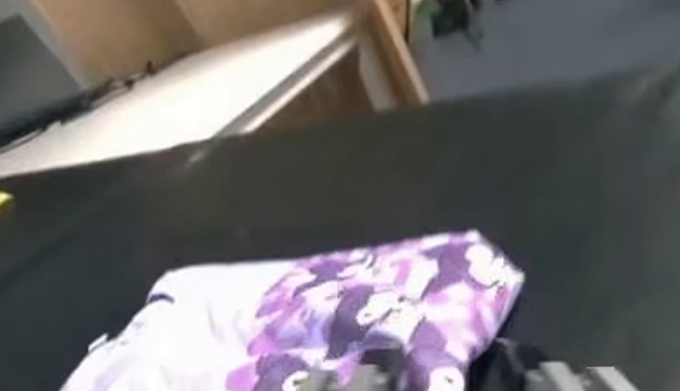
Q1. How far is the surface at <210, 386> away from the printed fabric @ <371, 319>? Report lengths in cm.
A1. 9.3 centimeters

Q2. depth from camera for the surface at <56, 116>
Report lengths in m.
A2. 1.635 meters or so.

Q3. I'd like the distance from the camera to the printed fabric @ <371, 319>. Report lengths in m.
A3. It's 0.266 meters away.

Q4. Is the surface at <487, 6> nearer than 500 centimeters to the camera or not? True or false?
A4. true

